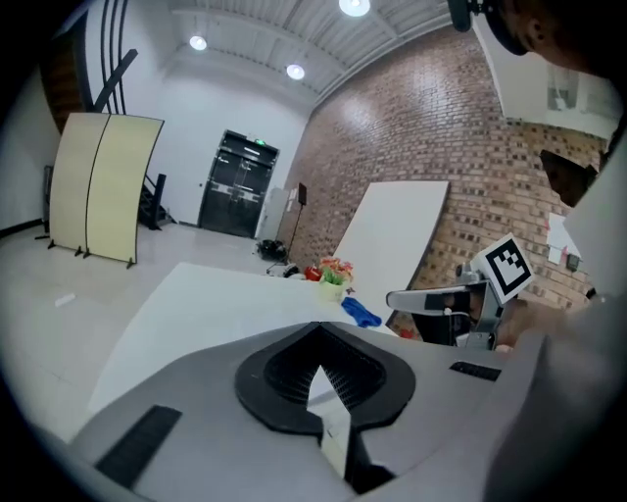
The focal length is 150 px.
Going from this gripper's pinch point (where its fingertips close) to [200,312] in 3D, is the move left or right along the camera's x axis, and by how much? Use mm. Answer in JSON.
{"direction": "left", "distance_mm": 314}

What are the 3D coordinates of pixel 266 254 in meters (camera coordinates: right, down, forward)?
(-1.161, 0.113, 3.429)

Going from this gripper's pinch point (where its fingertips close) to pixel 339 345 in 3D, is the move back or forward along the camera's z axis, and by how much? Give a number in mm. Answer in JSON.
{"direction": "back", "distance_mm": 26}

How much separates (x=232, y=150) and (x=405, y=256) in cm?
551.9

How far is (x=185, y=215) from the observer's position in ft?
12.223

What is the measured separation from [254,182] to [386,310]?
524.1cm

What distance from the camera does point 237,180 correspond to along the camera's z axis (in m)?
4.326

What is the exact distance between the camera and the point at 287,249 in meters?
3.583

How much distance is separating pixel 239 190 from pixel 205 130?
7.512ft

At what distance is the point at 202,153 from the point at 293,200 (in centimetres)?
335.5

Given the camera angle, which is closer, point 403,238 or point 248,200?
point 403,238

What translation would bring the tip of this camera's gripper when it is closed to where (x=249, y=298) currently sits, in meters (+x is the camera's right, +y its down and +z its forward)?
(-0.235, 0.114, 0.360)

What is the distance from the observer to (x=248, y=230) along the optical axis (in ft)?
16.304

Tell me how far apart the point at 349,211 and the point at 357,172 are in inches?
24.08

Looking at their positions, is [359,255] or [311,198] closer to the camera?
[359,255]

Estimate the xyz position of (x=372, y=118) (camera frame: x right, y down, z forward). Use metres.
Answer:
(0.910, -2.104, 1.815)

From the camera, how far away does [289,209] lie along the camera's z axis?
398.8 centimetres

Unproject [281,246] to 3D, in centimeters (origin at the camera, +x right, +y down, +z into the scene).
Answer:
(-84.3, -7.7, 360.9)

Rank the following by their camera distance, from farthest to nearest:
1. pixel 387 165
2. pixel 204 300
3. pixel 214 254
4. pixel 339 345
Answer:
pixel 214 254 > pixel 387 165 > pixel 204 300 > pixel 339 345

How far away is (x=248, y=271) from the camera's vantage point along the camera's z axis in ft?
8.242

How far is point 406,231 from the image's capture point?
43.14 inches

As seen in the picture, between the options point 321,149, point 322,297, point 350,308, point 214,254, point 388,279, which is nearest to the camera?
point 350,308

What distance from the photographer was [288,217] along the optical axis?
3.951 meters

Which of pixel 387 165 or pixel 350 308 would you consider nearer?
pixel 350 308

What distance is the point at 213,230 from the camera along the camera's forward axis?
14.325 ft

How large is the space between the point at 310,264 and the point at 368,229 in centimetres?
139.3

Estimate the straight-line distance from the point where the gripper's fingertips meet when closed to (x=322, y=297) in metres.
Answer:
0.561
